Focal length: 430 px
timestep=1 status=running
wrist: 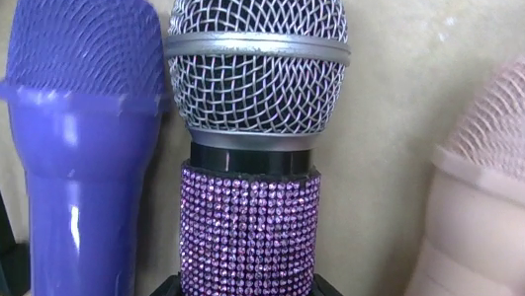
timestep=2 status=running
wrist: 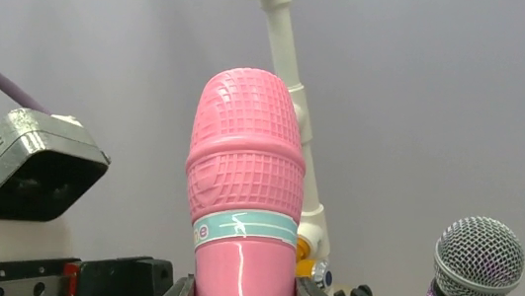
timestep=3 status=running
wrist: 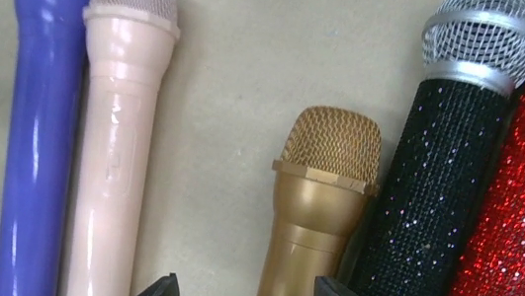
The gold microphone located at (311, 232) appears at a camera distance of 0.188 meters.
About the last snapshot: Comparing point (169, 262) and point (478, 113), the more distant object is point (169, 262).
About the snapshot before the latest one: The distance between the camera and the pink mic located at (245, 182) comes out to 0.126 meters.
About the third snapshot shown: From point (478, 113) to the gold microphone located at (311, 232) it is 0.087 meters.
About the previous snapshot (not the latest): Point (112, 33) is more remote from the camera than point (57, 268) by 0.394 meters.
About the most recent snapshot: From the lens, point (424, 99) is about 0.193 meters away.
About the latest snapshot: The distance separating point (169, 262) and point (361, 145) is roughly 0.124 meters.
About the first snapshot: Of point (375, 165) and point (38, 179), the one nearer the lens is point (38, 179).
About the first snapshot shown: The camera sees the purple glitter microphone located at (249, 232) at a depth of 0.102 meters.
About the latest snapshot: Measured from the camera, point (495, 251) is 0.178 meters away.
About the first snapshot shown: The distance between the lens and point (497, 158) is 0.103 meters.
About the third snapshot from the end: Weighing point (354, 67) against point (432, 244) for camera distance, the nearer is point (432, 244).
